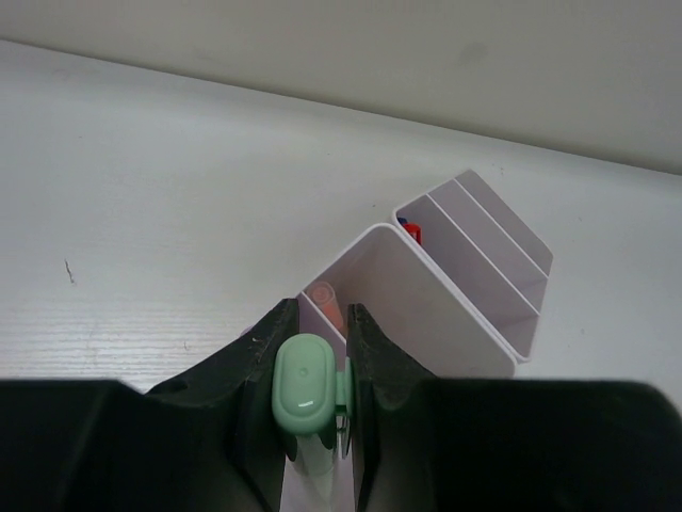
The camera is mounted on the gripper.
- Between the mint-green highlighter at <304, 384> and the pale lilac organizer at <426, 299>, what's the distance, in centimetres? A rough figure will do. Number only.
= 12
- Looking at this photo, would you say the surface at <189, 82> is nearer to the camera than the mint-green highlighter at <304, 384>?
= no
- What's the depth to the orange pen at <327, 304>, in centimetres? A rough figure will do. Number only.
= 20
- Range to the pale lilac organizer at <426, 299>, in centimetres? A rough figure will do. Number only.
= 20
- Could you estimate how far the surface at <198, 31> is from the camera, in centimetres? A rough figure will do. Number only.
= 32
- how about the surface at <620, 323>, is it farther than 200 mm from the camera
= yes
